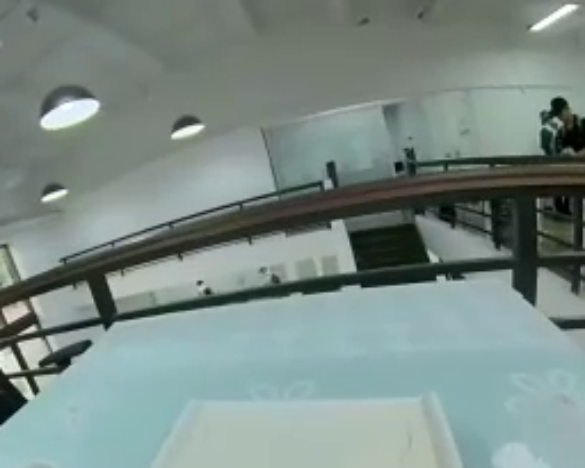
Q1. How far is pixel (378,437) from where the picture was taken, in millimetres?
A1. 276mm

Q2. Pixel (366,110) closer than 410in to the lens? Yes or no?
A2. Yes

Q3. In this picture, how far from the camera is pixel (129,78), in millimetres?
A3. 5185mm

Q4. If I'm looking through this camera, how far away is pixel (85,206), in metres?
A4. 6.204m

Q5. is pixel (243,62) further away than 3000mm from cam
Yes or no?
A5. Yes

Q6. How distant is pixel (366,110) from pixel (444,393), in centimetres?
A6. 696.0cm

